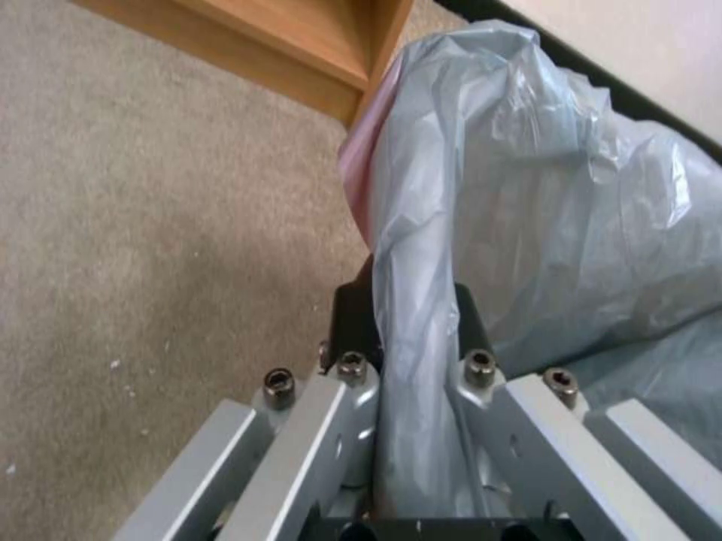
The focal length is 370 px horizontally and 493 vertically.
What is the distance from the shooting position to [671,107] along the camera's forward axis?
853 mm

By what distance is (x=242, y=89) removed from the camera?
438 millimetres

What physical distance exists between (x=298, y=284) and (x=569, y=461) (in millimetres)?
329

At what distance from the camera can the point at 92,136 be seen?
347 mm

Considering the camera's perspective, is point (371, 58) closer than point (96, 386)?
No

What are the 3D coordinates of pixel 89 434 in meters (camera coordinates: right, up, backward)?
(-0.197, -0.089, -0.264)

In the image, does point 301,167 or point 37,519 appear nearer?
point 37,519

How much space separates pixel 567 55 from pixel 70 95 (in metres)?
0.865

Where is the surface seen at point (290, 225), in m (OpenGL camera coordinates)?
(-0.076, 0.037, -0.402)

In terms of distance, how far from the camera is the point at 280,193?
0.411m

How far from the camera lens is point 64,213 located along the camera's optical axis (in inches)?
12.35

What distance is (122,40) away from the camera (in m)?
0.394

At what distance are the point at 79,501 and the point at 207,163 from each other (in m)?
0.248

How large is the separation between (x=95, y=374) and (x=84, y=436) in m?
0.035

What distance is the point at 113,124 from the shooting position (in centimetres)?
35.9

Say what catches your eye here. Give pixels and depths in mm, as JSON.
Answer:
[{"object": "garbage bag", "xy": [422, 316], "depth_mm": 98}, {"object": "table", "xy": [301, 44], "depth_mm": 405}]

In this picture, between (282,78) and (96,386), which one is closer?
(96,386)

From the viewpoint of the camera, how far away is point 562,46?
0.760 meters
